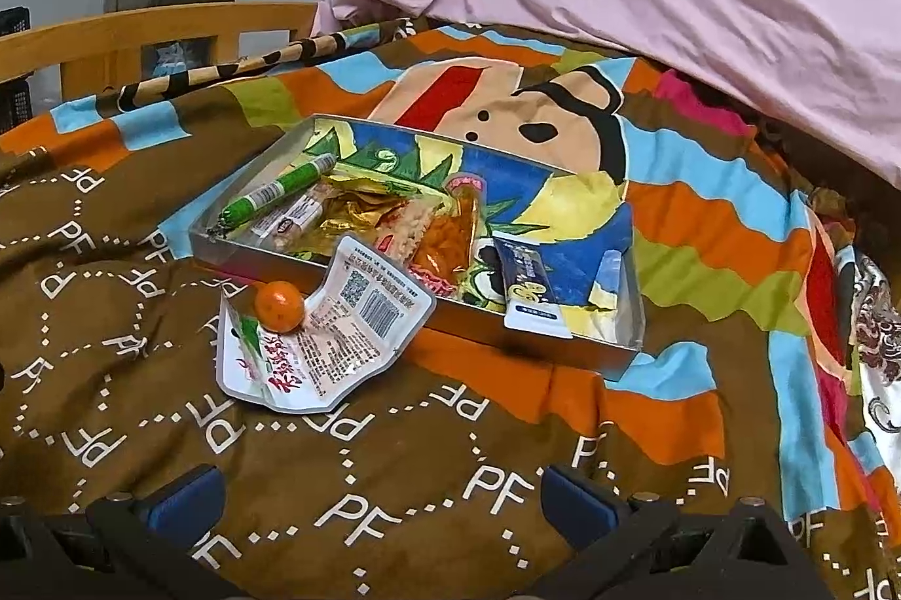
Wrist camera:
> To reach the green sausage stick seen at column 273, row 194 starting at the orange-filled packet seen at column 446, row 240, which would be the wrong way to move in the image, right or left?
Right.
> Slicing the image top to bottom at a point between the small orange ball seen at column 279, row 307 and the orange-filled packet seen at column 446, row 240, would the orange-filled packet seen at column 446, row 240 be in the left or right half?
Right.
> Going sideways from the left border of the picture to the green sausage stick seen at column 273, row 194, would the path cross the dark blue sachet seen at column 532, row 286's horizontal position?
No.
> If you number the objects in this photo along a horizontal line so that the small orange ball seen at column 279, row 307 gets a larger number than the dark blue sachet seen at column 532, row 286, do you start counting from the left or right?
Right.
